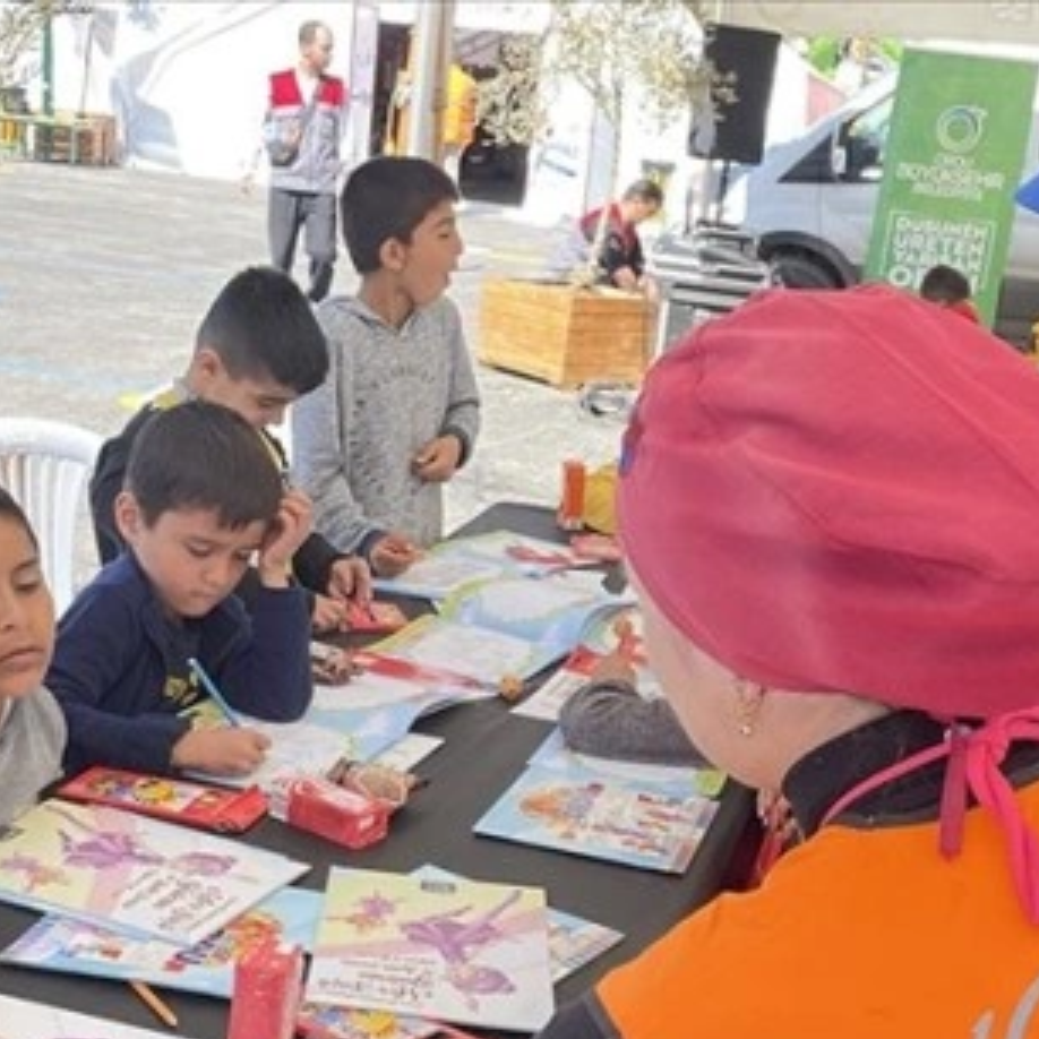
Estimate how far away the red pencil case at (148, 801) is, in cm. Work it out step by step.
Opposite edges: (58, 786), (265, 815)
True size ≈ 25.4 cm
Apparent size = √((265 − 58)² + (815 − 786)²) = 209 px
Focal length ≈ 1820 px
Distance from the camera = focal length × true size / apparent size = 1820 × 25.4 / 209 = 221.2 cm
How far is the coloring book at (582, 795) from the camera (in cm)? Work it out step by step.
Opposite edges: (509, 784), (708, 831)
True size ≈ 26.3 cm
Apparent size = √((708 − 509)² + (831 − 784)²) = 204 px
Distance from the camera = focal length × true size / apparent size = 1820 × 26.3 / 204 = 234.6 cm
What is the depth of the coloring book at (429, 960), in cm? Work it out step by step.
Opposite edges: (311, 946), (554, 977)
True size ≈ 25.4 cm
Apparent size = √((554 − 311)² + (977 − 946)²) = 245 px
Distance from the camera = focal length × true size / apparent size = 1820 × 25.4 / 245 = 188.7 cm
